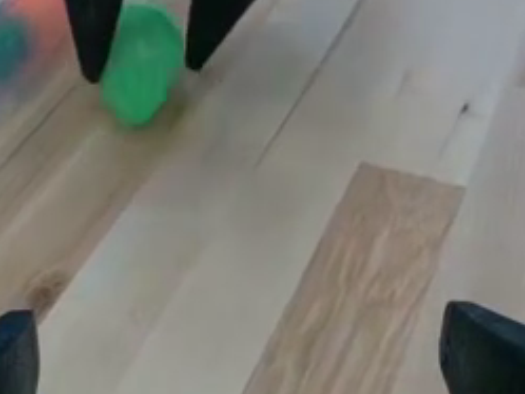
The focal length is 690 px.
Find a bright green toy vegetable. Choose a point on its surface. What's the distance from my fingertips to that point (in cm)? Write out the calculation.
Where the fingertips would meet: at (236, 337), depth: about 11.0 cm
Bright green toy vegetable: at (142, 60), depth: about 33.8 cm
Ahead = object depth - fingertip depth = 33.8 - 11.0 = 22.8 cm
Right of the fingertips: about -2.5 cm
Down from the fingertips: about -9.7 cm
Distance = sqrt(ahead^2 + right^2 + down^2) = sqrt(22.8^2 + (-2.5)^2 + (-9.7)^2) = 24.9 cm
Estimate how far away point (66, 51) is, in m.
0.411
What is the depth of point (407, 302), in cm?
26.2
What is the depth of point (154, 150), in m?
0.341
